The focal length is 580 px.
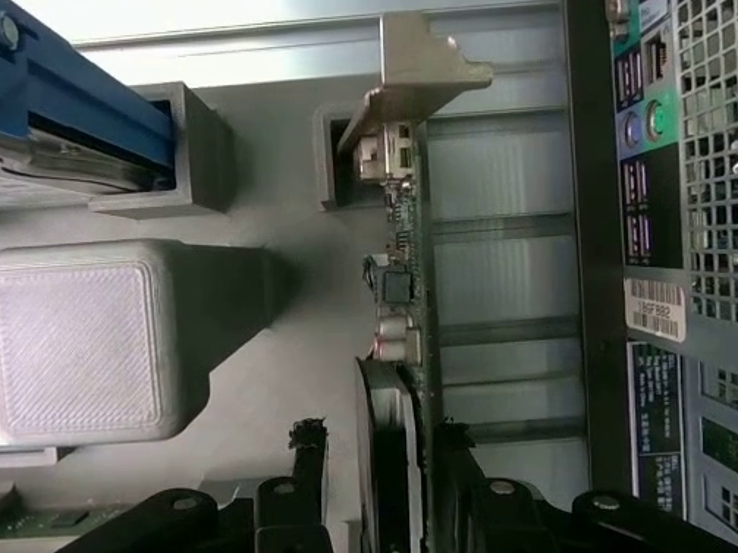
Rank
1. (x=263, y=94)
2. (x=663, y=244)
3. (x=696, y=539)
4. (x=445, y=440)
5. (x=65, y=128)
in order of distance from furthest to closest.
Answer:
(x=263, y=94), (x=663, y=244), (x=445, y=440), (x=65, y=128), (x=696, y=539)

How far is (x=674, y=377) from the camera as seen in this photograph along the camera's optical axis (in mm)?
209

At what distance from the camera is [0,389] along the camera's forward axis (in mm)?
78

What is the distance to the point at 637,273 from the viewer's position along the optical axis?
7.78 inches

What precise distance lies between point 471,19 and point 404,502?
6.79 inches

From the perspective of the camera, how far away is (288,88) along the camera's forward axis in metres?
0.217

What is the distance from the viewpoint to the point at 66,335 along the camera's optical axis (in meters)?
0.077

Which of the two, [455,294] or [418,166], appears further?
[455,294]

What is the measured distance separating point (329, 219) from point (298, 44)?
68 millimetres

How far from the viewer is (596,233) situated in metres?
0.206

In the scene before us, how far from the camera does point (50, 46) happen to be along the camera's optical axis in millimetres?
106

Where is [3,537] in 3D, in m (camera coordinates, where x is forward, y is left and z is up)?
(0.193, 0.126, -0.090)

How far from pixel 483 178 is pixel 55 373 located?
0.577 feet

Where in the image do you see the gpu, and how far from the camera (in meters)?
(405, 283), 0.148 meters

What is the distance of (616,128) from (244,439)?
17.7 centimetres

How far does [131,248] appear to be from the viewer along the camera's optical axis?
0.078m

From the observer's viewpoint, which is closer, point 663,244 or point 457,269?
point 663,244

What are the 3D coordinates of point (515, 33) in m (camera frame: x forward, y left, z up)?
(0.218, -0.055, 0.092)
